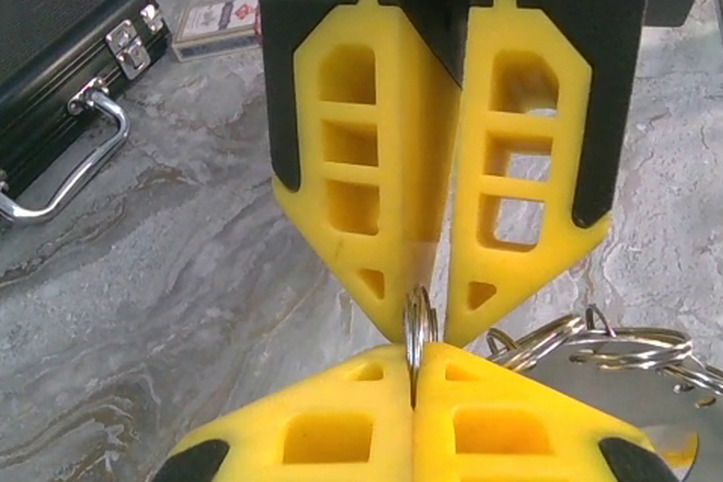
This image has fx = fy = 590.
The sideways correction needed to align the end effector with the black case at (x=6, y=43) is 11 inches left.
